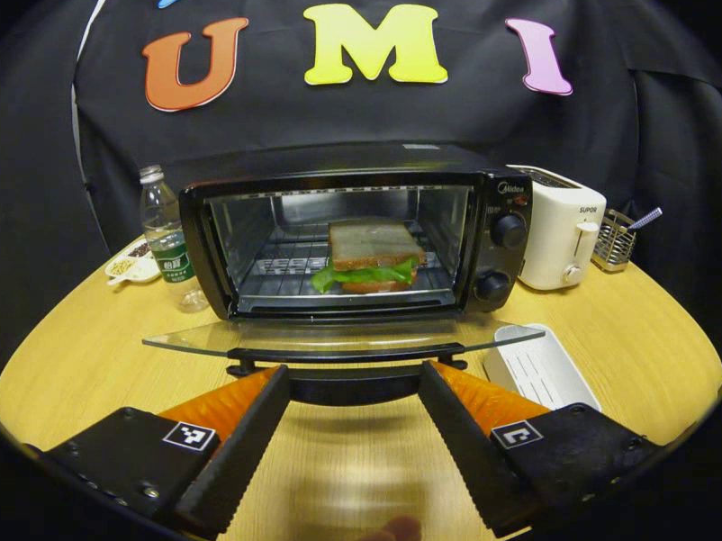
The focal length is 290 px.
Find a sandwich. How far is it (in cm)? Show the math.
Pixel: (374, 251)
Edges: (329, 256), (424, 256)
Span in pixels = 424 − 329 = 95 px
True span ≈ 9.3 cm
Distance = focal length × true span ÷ span in pixels = 290 × 9.3 ÷ 95 = 28.4 cm
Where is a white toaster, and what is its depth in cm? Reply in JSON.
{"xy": [566, 204], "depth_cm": 26.6}
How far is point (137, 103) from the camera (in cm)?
49.5
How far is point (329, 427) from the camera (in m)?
0.192
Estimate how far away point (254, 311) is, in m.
0.289
